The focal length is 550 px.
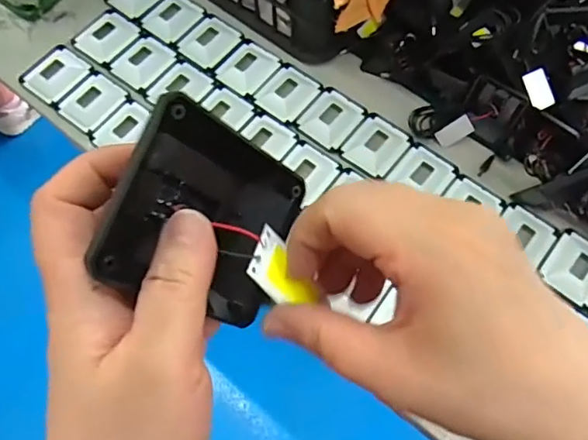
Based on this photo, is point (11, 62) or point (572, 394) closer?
point (572, 394)

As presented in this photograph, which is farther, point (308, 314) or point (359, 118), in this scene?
point (359, 118)

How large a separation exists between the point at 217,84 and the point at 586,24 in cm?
47.3

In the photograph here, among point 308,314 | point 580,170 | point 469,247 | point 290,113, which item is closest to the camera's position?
point 469,247

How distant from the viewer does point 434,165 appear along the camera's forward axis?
2.243 feet

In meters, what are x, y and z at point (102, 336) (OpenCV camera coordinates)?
(-0.058, 0.035, 0.166)

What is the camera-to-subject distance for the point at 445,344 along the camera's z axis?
0.169m

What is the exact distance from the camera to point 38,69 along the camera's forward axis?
2.438 feet

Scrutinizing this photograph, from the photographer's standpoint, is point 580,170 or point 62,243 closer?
point 62,243

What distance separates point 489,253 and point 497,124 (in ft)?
1.880

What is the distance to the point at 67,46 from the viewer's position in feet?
2.485

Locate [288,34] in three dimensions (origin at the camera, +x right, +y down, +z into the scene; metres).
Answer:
(-0.008, -0.256, 0.755)

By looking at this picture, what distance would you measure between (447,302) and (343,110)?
0.570 m

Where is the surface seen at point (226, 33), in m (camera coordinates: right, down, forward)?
(-0.094, -0.261, 0.767)

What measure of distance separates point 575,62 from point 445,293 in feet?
1.997

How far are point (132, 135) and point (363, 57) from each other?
0.325m

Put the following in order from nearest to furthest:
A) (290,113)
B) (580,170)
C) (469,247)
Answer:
1. (469,247)
2. (580,170)
3. (290,113)

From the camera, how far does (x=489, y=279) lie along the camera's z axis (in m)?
0.167

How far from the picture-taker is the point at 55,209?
0.595 feet

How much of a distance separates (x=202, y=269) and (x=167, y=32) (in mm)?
663

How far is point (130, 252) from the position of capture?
0.578 feet

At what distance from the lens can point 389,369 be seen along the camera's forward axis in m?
0.184

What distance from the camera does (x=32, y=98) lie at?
737 mm
